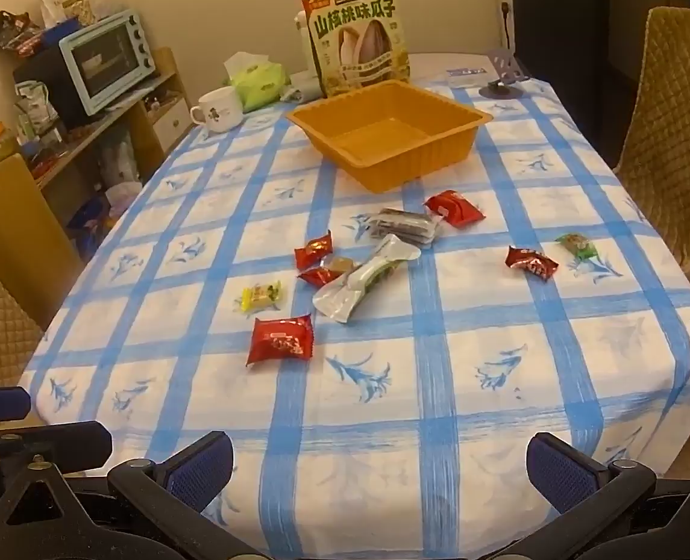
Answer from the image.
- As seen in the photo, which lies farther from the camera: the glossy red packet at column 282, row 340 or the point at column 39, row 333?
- The point at column 39, row 333, it's more distant.
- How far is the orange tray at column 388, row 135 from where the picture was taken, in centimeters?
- I'd estimate 72.7 centimeters.
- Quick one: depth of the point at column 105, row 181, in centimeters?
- About 151.3 centimeters from the camera.
